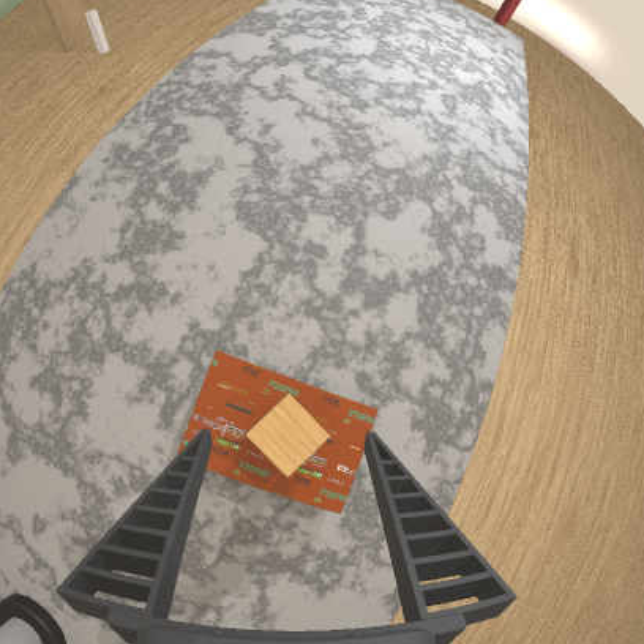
Prompt: Move the end effector until it points at the surface at (8, 456) — how far in each direction, sideways and vertical? Roughly is fine.
Response: Move the gripper 11 inches left and 3 inches down.

Prompt: Tell me the up/down offset of the surface at (243, 277) relative to the end effector's line of sight in the wrist image. Roughly is fine.
Response: Around 2 inches up, I think.

Prompt: Teleop check — nudging the hand 2.2 inches forward, would it still be short of the cube located at (288, 434)? Answer yes or no.
Response: no

Prompt: Is the box located at (247, 401) at a distance of less than 5.2 inches from the tips of the gripper fingers? Answer yes or no.
Response: yes

Prompt: How much approach distance remains between the fingertips and the surface at (243, 277)? Roughly is fine.
Response: 7 inches or so.

Prompt: my fingertips and the surface at (67, 370), less than 20 inches apart? Answer yes or no.
Response: yes

